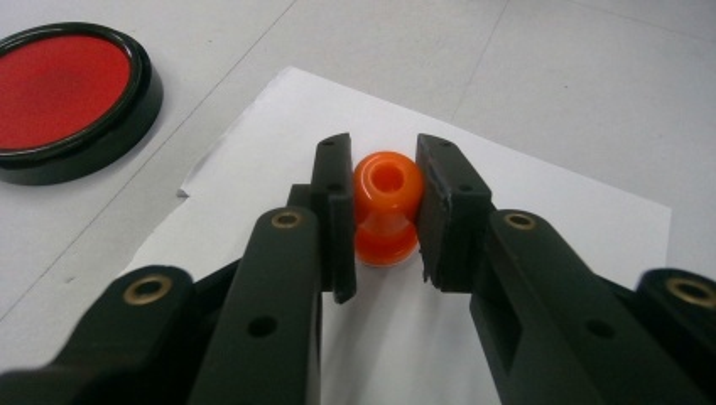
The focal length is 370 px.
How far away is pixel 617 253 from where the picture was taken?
0.373ft

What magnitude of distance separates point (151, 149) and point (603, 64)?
0.612ft

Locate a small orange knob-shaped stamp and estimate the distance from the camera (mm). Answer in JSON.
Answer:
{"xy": [385, 205], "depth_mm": 96}

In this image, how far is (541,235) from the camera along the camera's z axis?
0.070 meters

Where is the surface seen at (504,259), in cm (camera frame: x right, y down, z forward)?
(2.7, 1.1, 6.8)

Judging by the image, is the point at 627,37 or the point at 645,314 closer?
the point at 645,314

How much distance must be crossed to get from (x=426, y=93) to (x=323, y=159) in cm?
7.3

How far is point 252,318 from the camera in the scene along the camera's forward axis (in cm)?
5.3

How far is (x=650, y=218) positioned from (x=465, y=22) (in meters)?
0.111

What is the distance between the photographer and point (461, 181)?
0.082 metres

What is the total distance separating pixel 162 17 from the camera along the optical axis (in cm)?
16.6

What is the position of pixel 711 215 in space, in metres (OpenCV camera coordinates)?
(0.118, 0.004, 0.121)

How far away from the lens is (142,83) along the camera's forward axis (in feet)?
0.431

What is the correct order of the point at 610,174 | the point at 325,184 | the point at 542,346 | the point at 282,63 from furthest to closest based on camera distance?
the point at 282,63, the point at 610,174, the point at 325,184, the point at 542,346

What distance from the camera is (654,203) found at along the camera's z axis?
0.123 meters

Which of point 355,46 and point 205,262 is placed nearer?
point 205,262

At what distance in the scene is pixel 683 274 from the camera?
0.207 feet

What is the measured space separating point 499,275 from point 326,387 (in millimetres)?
55
